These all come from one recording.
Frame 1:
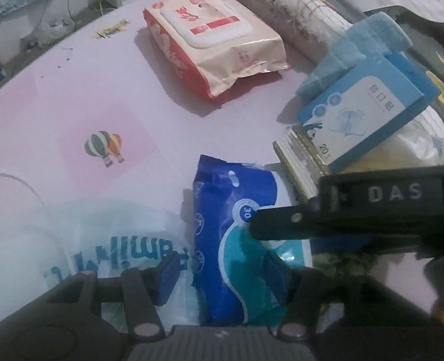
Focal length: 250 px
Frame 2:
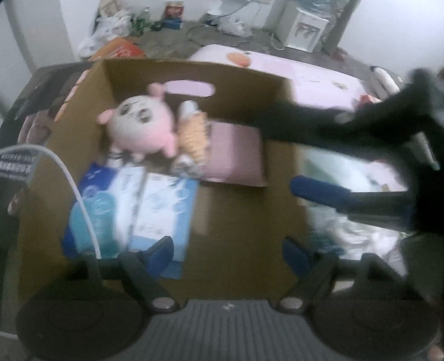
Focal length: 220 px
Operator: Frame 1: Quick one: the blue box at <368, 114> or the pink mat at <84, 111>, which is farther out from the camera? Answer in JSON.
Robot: {"result": "pink mat"}
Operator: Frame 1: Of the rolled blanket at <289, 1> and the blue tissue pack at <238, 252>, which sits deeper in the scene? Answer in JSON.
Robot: {"result": "rolled blanket"}
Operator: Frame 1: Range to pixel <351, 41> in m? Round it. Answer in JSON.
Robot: {"result_m": 0.19}
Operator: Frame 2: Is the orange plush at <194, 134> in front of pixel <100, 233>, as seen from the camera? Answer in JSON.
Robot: {"result": false}
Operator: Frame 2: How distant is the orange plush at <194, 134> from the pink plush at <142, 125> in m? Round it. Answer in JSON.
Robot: {"result_m": 0.08}
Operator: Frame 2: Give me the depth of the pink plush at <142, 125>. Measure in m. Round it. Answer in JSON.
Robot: {"result_m": 0.27}
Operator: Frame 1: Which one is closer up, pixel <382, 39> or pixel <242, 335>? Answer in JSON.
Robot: {"result": "pixel <242, 335>"}
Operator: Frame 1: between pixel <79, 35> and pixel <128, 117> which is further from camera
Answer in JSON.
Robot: {"result": "pixel <79, 35>"}
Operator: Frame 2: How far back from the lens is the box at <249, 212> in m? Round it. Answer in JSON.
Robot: {"result_m": 0.30}
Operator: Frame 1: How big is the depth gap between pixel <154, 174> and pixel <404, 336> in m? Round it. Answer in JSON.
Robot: {"result_m": 0.18}
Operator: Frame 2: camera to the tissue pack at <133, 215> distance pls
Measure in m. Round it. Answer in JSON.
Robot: {"result_m": 0.26}
